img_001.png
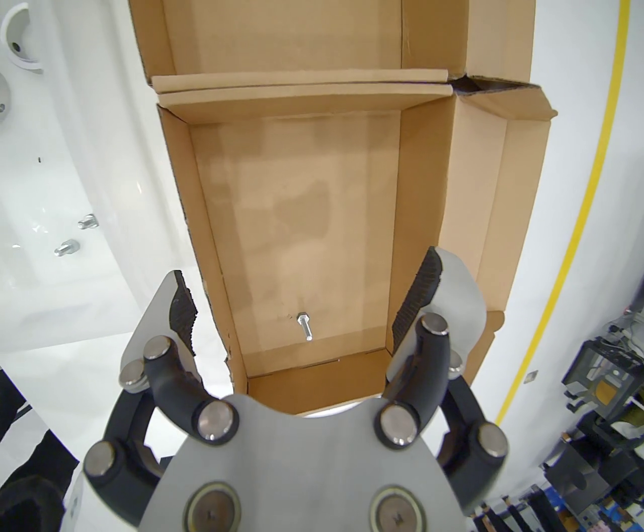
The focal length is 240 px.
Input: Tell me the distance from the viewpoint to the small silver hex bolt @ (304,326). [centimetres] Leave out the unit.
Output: 30.2
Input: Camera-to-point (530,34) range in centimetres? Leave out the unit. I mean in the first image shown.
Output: 28.6
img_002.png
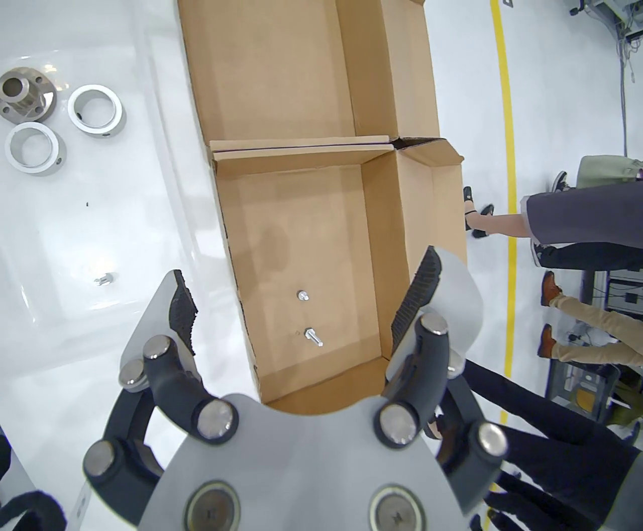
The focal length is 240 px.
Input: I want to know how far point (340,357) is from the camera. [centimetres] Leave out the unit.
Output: 36.8
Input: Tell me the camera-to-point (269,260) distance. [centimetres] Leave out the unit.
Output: 31.5
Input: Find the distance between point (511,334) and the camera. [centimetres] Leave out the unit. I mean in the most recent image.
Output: 175.3
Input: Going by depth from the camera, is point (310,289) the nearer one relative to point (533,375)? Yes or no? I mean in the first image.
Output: Yes
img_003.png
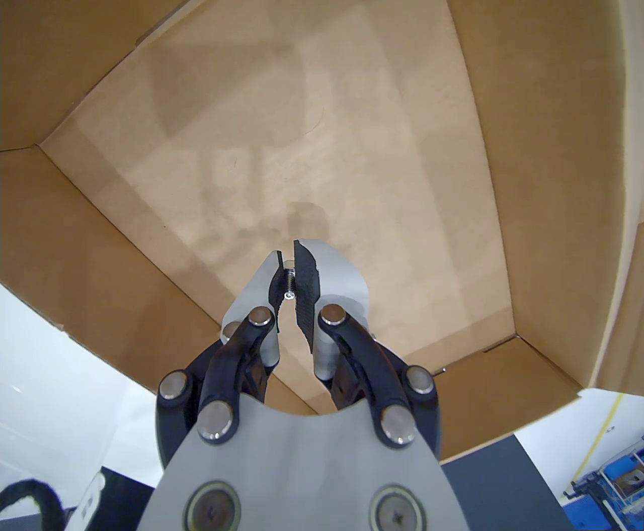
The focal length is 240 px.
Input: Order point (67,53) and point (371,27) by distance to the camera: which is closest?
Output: point (67,53)
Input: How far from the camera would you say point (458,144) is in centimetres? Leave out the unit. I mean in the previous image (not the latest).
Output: 136.4
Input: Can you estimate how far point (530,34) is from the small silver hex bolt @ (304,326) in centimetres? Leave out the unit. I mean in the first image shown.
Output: 49.8
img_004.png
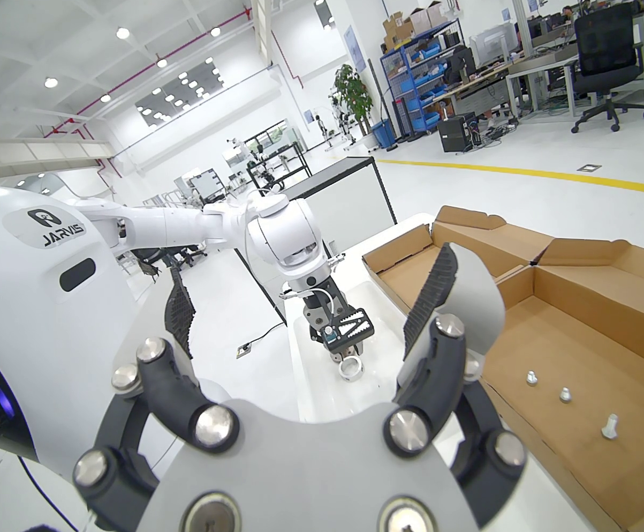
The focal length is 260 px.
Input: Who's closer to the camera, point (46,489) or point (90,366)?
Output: point (90,366)
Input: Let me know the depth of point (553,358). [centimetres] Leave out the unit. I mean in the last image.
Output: 37.5
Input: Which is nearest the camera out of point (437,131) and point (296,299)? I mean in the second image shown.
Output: point (296,299)
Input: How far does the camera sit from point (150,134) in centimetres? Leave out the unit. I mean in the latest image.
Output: 576.8
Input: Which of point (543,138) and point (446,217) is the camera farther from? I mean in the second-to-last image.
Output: point (446,217)
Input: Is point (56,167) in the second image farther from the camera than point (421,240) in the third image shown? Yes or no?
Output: Yes
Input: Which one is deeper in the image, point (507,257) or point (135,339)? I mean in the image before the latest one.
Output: point (507,257)
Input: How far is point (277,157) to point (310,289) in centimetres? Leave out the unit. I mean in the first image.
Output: 15.1
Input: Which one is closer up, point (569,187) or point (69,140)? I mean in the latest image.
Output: point (569,187)
